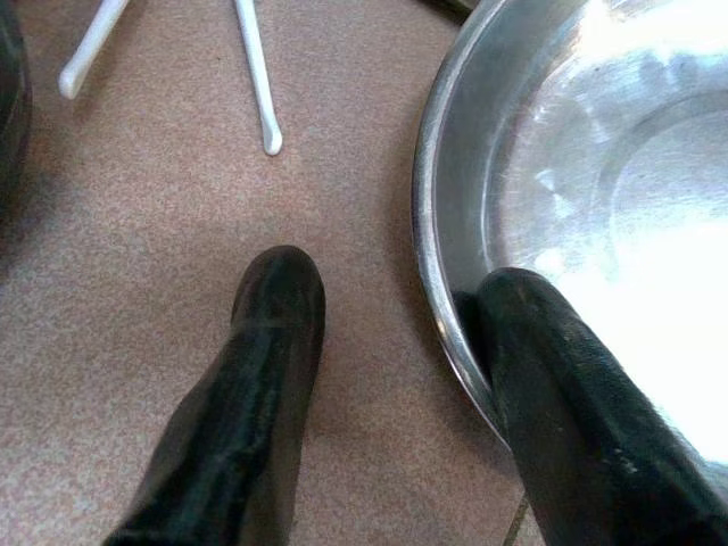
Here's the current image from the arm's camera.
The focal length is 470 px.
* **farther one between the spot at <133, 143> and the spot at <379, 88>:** the spot at <379, 88>
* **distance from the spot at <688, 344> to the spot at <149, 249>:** 13.2 cm
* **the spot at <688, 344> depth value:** 11.1 cm
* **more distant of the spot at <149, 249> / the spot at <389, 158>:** the spot at <389, 158>
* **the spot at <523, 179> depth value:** 12.5 cm
